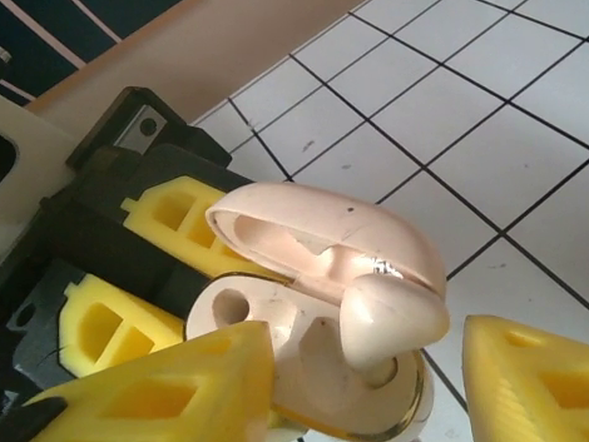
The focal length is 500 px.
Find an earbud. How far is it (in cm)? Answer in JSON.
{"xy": [392, 316], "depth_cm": 8.1}
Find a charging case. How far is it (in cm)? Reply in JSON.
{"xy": [322, 238], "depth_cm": 9.3}
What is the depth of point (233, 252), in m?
0.121
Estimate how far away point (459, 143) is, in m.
0.445
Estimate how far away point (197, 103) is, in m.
0.714
